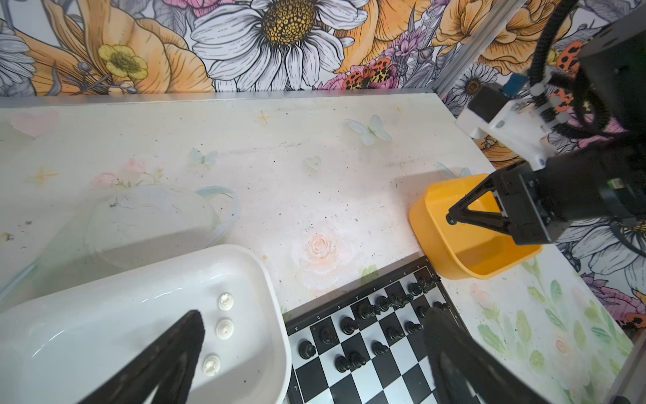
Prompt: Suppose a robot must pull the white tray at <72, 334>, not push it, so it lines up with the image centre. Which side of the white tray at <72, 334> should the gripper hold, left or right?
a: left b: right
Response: b

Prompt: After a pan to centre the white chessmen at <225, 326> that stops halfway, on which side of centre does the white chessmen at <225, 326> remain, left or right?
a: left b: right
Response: a

